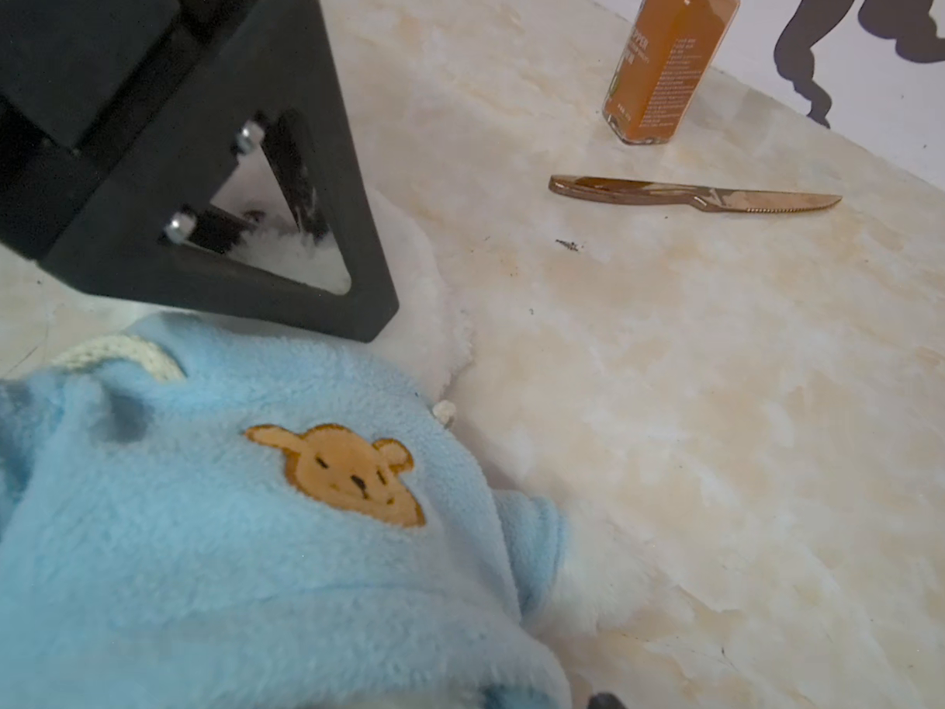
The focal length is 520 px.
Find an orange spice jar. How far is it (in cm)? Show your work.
Pixel: (655, 79)
Opposite edges: (629, 38), (702, 73)
Apparent span = sqrt((702 - 629)^2 + (73 - 38)^2) = 81 px
True span ≈ 5.0 cm
Distance = focal length * true span / apparent span = 520 * 5.0 / 81 = 32.1 cm
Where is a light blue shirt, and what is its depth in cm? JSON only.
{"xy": [159, 594], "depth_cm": 8.0}
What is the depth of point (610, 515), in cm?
21.8
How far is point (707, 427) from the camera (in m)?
0.25
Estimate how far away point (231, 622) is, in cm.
7.7
